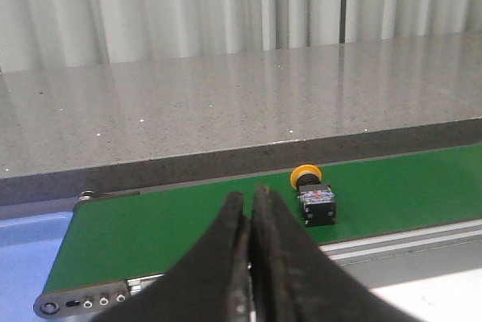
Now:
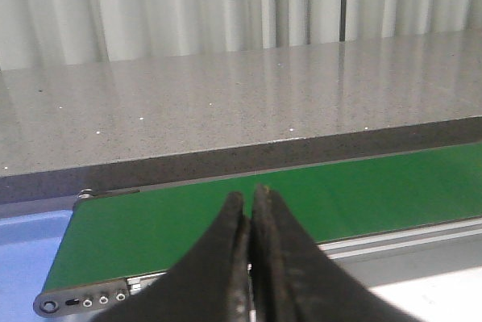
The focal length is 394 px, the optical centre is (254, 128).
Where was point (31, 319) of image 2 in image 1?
[31, 321]
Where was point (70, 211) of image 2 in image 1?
[70, 213]
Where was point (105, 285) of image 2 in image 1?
[106, 286]
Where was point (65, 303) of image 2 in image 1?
[66, 305]
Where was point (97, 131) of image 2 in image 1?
[98, 133]
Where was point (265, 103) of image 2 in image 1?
[265, 105]
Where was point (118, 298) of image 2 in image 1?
[118, 299]
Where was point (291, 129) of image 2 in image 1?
[291, 131]
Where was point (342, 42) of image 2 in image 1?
[342, 44]
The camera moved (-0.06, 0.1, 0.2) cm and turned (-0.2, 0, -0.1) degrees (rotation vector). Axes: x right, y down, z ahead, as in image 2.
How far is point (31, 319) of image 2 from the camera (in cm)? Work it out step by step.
In image 1: (31, 321)
Lens distortion: small
With the camera's turn undone = (31, 321) rotated by (0.2, 0, 0.1) degrees = (31, 319)
Parallax in x = 31 - 31 = 0 px, too small to triangulate
Depth ≈ 40.8 cm
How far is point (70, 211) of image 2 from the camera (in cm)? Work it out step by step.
In image 1: (70, 213)
Lens distortion: small
With the camera's turn undone = (70, 213) rotated by (0.2, 0, 0.1) degrees = (70, 211)
Parallax in x = 70 - 70 = 0 px, too small to triangulate
Depth ≈ 54.8 cm
